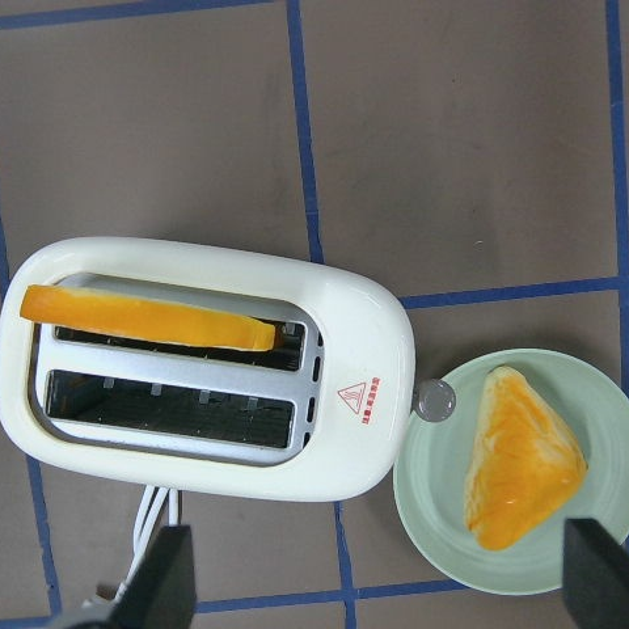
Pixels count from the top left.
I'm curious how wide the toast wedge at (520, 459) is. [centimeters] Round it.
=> Around 8 cm
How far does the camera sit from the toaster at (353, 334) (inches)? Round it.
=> Around 12 in
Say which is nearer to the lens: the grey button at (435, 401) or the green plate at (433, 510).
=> The grey button
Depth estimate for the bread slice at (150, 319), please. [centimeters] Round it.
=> Around 24 cm
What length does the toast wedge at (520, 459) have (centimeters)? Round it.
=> Around 12 cm
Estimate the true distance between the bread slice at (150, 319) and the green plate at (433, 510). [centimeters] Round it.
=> Around 34 cm
